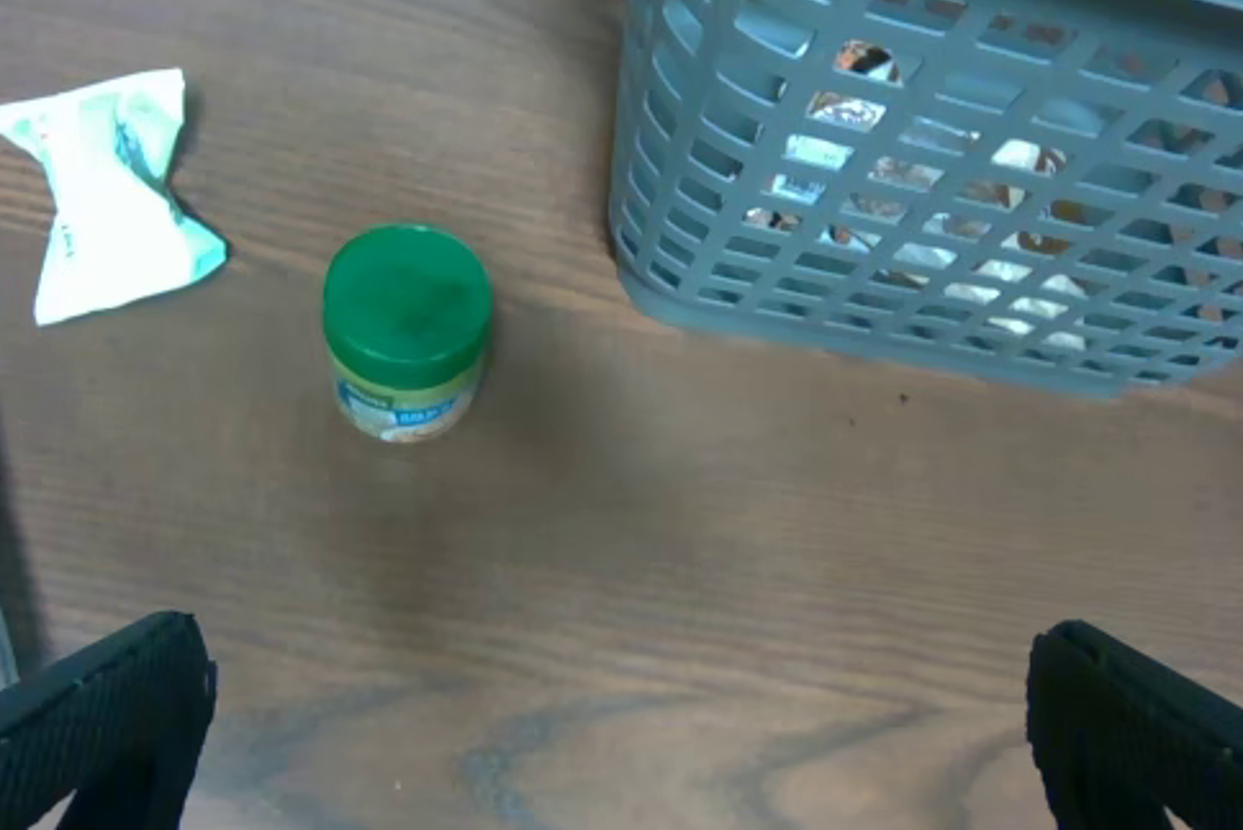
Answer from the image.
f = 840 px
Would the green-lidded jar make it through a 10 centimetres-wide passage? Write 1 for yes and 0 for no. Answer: 1
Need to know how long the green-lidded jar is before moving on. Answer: 9.5 centimetres
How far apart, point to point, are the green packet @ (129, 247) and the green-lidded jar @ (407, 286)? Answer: 13.7 centimetres
